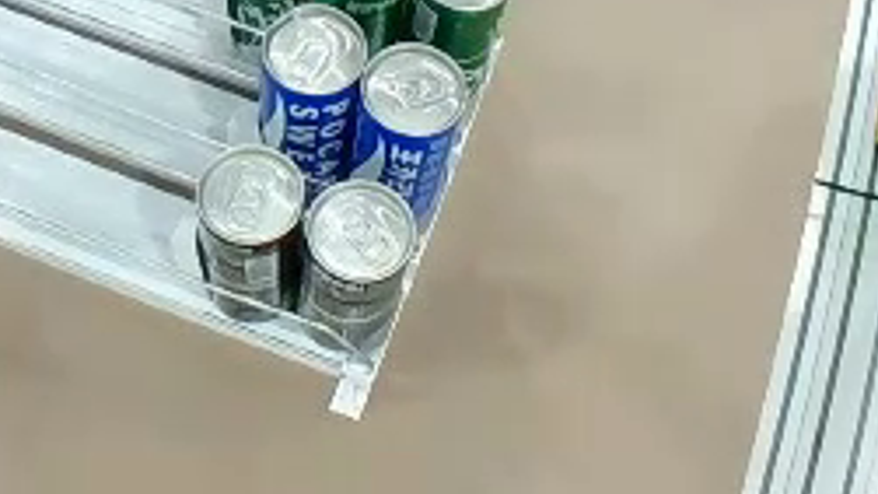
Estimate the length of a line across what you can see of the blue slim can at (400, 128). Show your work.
Actual size ≈ 4.9 cm
Endpoints: (356, 116), (454, 144)
Apparent size = √((454 − 356)² + (144 − 116)²) = 102 px
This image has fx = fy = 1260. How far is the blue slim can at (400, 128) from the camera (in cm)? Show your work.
Depth = focal length × actual size ÷ apparent size = 1260 × 4.9 ÷ 102 = 60.5 cm
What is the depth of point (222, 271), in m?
0.622
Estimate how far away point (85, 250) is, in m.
0.698
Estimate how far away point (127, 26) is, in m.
0.763
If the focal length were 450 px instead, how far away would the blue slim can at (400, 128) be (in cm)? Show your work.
Depth = focal length × actual size ÷ apparent size = 450 × 4.9 ÷ 102 = 21.6 cm
